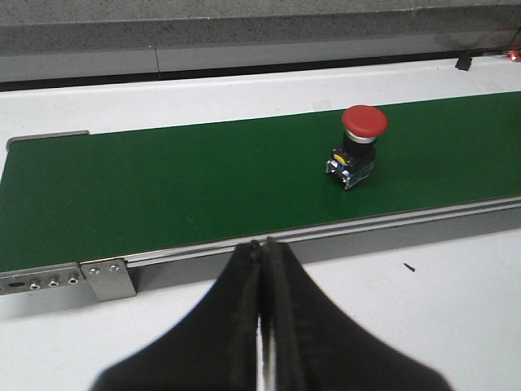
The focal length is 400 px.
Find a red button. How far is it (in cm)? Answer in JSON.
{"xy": [364, 121], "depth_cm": 34.8}
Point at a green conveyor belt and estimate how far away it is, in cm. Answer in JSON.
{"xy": [109, 195], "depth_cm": 36.4}
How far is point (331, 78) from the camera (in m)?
0.615
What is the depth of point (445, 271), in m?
0.412
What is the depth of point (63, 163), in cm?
38.6
